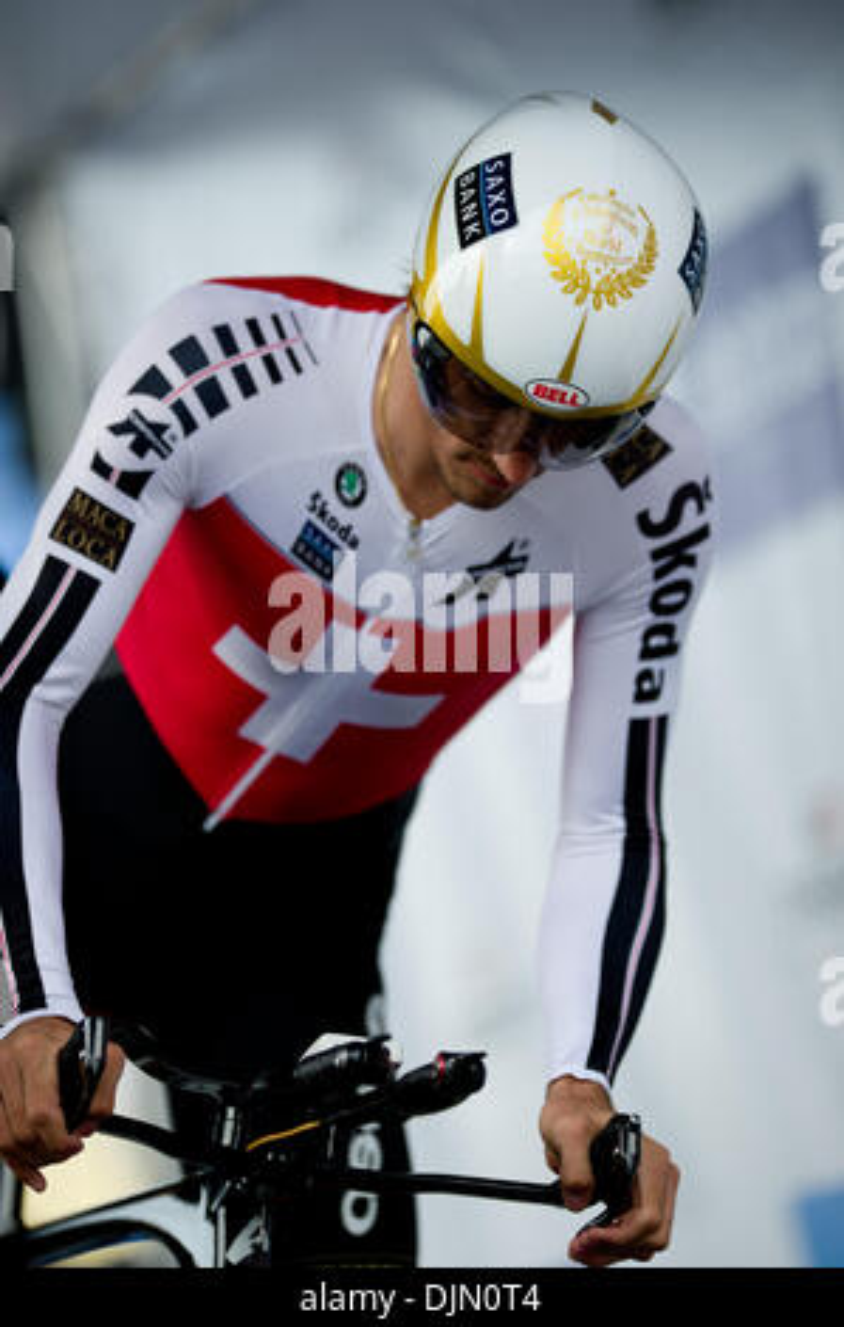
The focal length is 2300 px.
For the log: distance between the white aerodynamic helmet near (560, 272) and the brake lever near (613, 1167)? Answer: roughly 1.9 feet
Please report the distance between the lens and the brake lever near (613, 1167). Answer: roughly 4.6 feet
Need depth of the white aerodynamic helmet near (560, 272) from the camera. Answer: roughly 5.0 feet
